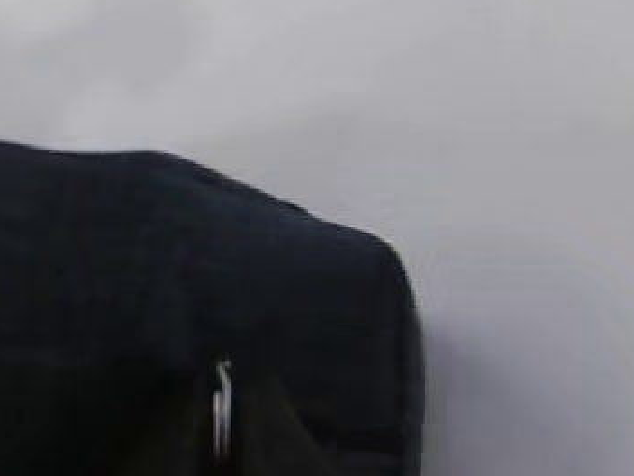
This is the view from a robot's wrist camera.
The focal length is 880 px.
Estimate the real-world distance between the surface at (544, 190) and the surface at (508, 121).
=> 2.8 cm
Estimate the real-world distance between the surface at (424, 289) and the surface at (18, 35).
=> 22.2 cm
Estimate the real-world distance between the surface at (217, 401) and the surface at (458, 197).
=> 18.4 cm
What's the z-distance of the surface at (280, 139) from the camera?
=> 30.8 cm
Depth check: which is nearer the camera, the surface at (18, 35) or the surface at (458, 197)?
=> the surface at (458, 197)
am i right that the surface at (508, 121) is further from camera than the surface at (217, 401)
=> yep
